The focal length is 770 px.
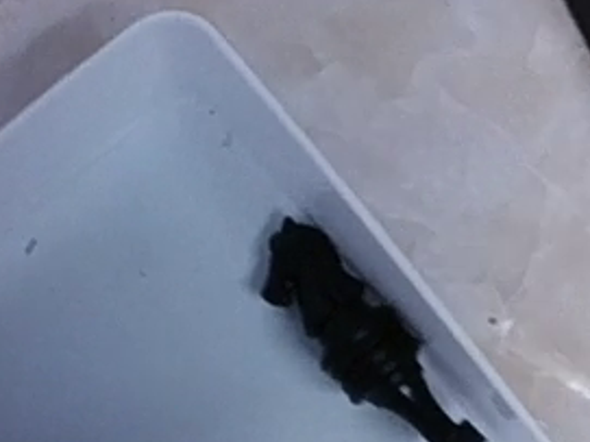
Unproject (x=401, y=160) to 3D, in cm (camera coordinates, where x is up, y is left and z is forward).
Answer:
(1.3, -2.3, 16.6)

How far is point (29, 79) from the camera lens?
0.166m

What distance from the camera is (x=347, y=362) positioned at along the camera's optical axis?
141 millimetres

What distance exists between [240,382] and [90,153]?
2.25 inches

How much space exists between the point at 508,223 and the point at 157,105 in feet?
0.262

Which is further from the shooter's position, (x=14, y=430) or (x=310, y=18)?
(x=310, y=18)

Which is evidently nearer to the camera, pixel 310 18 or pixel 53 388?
pixel 53 388

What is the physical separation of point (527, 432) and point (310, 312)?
0.156 ft

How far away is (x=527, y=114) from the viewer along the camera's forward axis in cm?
17.0

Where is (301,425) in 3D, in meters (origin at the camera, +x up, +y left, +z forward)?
(-0.042, -0.001, 0.153)

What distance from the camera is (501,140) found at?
169mm

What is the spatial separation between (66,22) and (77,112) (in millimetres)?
41

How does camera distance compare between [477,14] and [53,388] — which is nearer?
[53,388]

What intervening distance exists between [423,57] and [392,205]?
0.036 meters

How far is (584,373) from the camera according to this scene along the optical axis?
6.30 inches

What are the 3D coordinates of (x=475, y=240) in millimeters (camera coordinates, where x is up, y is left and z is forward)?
(-4, -39, 164)

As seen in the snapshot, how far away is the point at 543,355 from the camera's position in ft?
0.525

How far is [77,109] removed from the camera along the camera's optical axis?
0.138 metres

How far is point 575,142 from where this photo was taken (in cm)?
17.0

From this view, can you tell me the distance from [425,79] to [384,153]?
0.020 m

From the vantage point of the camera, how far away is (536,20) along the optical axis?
0.175 m
